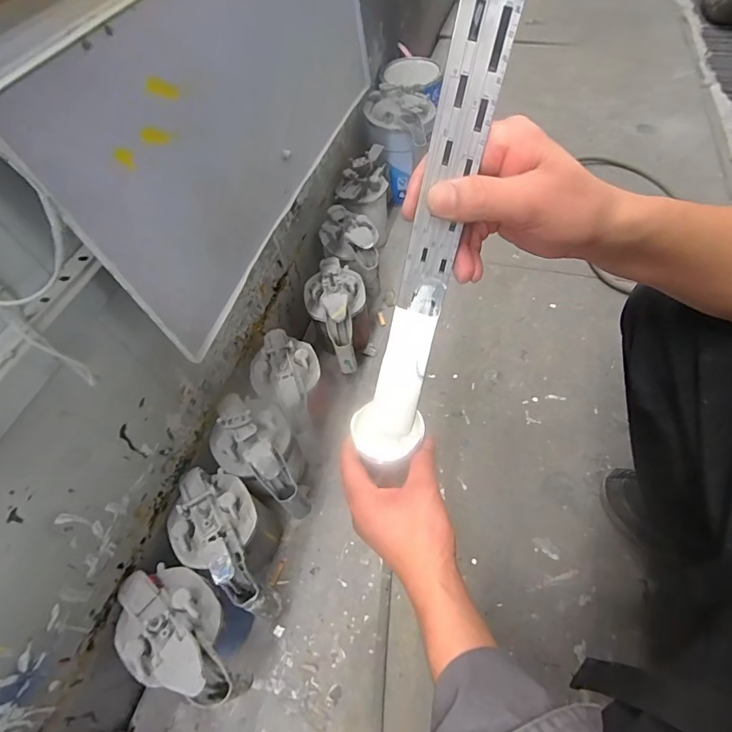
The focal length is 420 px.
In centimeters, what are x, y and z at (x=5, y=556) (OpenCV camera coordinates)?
(-30.8, 16.5, 38.6)

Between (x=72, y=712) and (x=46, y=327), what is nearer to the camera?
(x=46, y=327)

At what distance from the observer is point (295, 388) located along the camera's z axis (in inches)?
24.74

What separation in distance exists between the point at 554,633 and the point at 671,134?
4.649 ft

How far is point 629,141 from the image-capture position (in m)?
1.196

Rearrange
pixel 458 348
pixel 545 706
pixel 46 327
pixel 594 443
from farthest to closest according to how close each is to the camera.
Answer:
pixel 458 348
pixel 594 443
pixel 46 327
pixel 545 706

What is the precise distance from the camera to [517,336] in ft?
2.769

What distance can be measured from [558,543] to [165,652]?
54.1 centimetres

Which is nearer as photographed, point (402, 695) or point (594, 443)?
point (402, 695)

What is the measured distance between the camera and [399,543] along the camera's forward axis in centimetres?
32.1

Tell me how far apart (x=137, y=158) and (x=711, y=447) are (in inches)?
22.63

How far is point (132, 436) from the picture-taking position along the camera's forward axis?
19.96 inches

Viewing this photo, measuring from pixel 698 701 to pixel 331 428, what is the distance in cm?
59.5

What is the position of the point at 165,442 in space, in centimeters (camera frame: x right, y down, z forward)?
(-25.2, 9.9, 55.7)

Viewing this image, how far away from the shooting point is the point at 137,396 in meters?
0.506

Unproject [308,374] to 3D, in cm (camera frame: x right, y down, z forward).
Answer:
(-8.6, 1.5, 67.1)

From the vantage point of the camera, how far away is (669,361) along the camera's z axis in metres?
0.388

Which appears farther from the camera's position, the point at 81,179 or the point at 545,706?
the point at 81,179

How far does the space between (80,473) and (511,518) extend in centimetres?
58.3

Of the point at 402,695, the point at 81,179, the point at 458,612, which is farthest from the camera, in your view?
the point at 402,695

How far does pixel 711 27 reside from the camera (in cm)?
160.5

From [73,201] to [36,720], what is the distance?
1.658ft

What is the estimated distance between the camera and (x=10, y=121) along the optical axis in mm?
273
